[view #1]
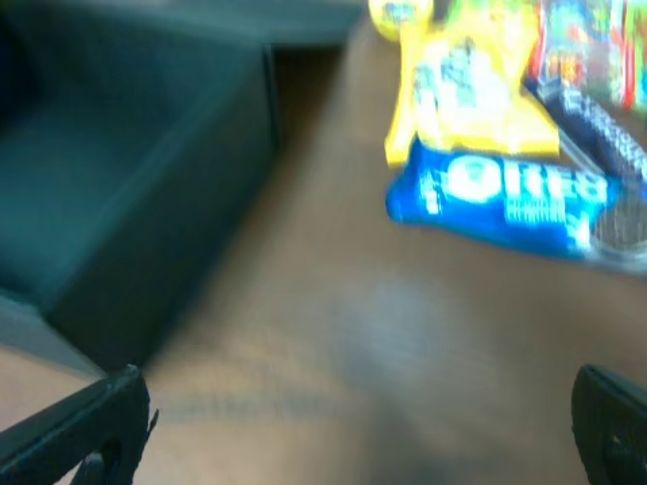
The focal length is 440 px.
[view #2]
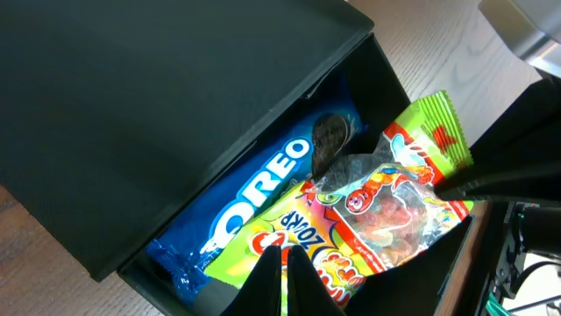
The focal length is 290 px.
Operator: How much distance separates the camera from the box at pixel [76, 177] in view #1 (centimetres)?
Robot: 29.5
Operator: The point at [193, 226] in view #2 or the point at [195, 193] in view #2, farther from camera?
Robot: point at [193, 226] in view #2
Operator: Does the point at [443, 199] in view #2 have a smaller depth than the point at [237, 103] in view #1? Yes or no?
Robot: yes
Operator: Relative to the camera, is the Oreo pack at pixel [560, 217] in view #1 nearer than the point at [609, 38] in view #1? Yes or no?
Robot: yes
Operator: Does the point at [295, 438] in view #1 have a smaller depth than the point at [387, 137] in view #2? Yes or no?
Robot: no
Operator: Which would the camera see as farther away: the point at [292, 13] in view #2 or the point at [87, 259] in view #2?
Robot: point at [292, 13] in view #2
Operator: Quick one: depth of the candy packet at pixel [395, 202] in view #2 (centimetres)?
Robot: 17.8
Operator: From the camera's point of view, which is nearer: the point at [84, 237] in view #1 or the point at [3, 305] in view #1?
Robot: point at [3, 305] in view #1
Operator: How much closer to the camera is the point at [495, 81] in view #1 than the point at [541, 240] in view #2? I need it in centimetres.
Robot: 8.0
